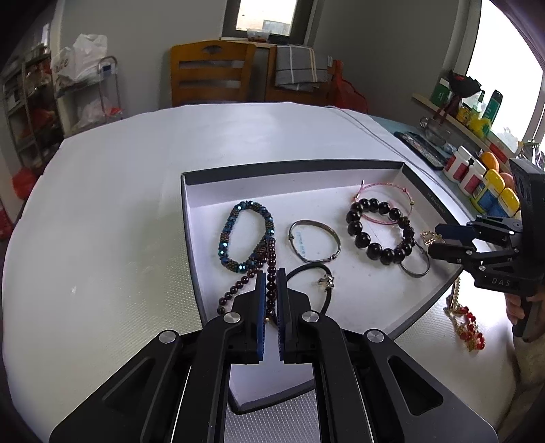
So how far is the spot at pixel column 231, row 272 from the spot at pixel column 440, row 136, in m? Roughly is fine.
0.84
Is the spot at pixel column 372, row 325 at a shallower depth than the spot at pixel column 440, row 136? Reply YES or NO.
YES.
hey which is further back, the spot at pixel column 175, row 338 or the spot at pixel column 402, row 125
spot at pixel column 402, row 125
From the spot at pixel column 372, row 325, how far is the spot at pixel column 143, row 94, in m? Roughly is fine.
1.24
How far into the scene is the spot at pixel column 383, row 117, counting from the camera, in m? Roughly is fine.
0.93
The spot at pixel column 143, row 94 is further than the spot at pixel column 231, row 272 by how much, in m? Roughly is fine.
0.62
